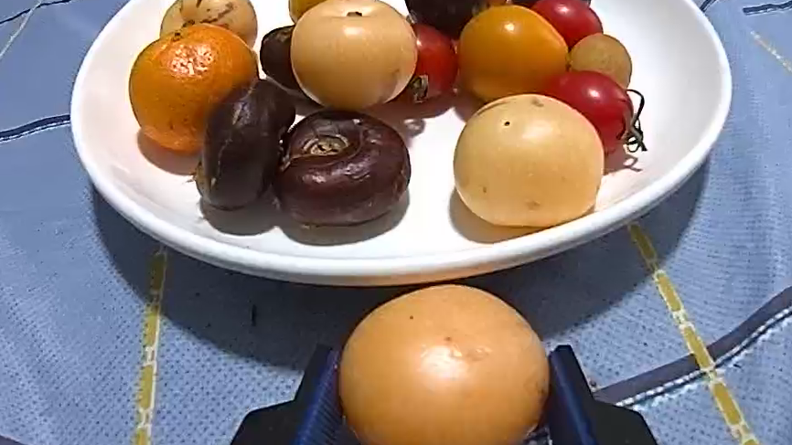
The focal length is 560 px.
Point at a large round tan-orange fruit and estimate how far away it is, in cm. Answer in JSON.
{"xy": [442, 373], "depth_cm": 10.2}
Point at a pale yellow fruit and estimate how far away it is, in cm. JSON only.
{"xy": [213, 2], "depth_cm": 19.3}
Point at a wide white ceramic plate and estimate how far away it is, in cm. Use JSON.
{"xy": [432, 237], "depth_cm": 16.3}
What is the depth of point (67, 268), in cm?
16.6
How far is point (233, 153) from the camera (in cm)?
14.6
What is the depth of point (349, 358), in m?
0.110
